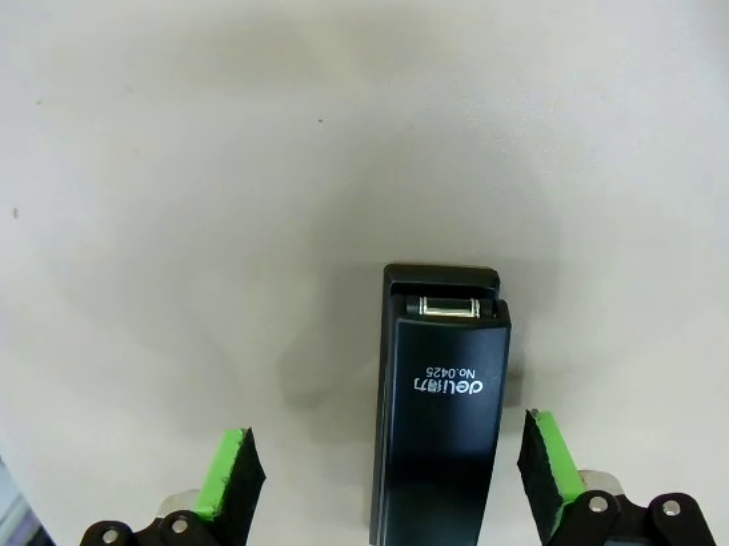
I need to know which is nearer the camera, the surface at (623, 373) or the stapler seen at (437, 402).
stapler seen at (437, 402)

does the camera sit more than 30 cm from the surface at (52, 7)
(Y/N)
N

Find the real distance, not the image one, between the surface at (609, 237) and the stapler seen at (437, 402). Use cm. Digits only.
7.3

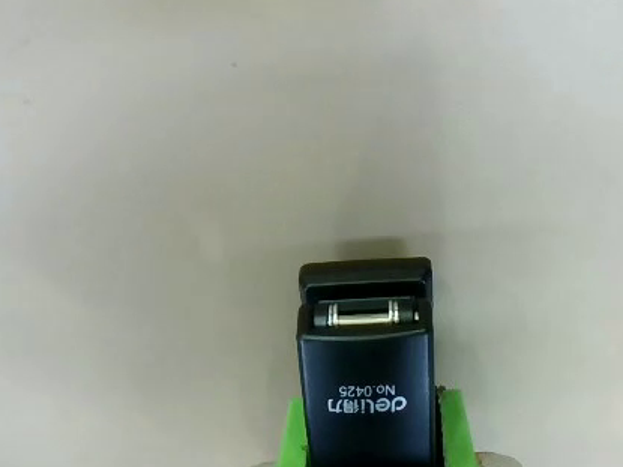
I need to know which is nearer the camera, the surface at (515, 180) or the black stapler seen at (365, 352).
black stapler seen at (365, 352)

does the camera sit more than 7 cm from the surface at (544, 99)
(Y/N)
Y

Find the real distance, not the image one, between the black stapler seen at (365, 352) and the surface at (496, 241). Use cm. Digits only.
6.0

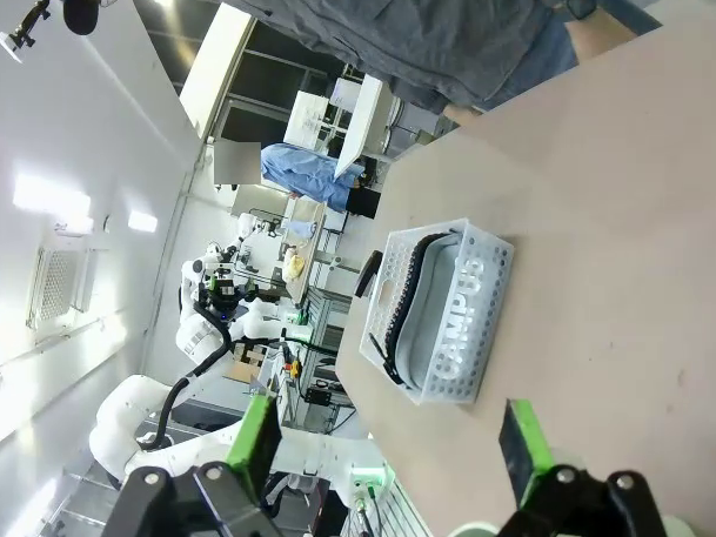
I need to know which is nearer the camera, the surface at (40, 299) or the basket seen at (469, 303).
basket seen at (469, 303)

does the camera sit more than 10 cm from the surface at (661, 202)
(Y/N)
Y

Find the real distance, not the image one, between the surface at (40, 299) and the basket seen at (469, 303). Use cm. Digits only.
292.6

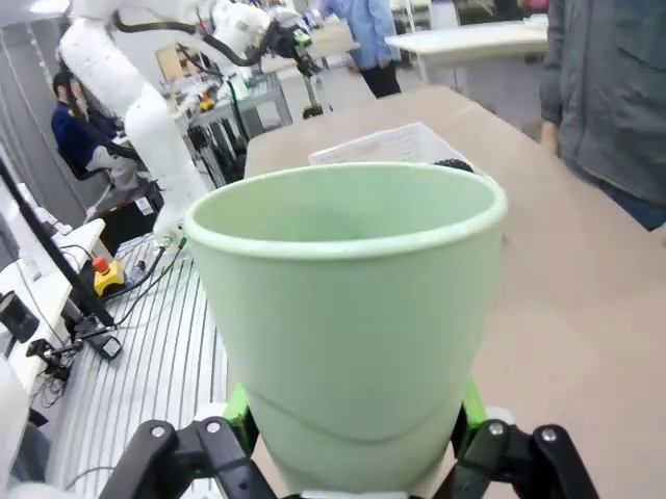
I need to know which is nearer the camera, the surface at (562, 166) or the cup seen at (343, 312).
cup seen at (343, 312)

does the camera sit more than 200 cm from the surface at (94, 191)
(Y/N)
Y

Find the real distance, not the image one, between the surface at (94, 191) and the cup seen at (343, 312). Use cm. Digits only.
454.4

